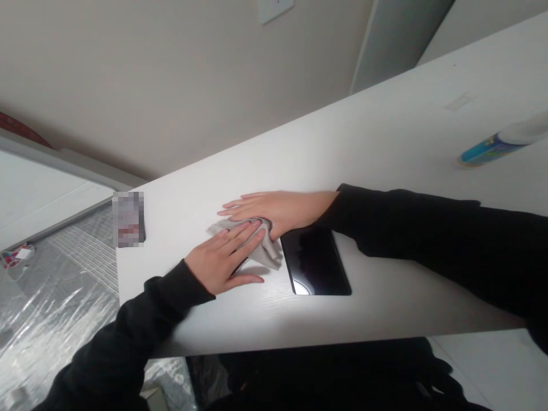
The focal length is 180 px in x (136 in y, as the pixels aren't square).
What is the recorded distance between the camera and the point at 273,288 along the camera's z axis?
0.266 metres

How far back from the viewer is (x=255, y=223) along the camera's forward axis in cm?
29.5

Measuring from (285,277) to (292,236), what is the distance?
1.073ft

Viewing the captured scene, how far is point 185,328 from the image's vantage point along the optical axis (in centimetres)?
25.4

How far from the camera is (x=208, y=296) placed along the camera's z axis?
0.854 ft

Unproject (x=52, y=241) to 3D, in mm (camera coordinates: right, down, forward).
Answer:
(-1036, 224, 638)

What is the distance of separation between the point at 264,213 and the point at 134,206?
31.0cm

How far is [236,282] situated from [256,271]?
39mm

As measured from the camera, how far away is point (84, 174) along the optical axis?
1.522 ft

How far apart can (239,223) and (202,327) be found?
0.218 meters

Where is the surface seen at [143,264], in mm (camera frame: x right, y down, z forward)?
(-274, 166, 329)

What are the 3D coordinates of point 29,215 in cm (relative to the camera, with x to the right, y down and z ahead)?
(-96.5, 5.3, 52.0)

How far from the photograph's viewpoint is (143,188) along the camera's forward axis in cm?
38.5

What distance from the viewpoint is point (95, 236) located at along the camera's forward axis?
1.949ft

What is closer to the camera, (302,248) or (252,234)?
(252,234)

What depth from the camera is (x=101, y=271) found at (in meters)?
0.544

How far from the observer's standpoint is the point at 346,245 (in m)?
0.275

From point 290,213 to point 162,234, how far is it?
0.947 ft

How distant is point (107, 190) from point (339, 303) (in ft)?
2.505
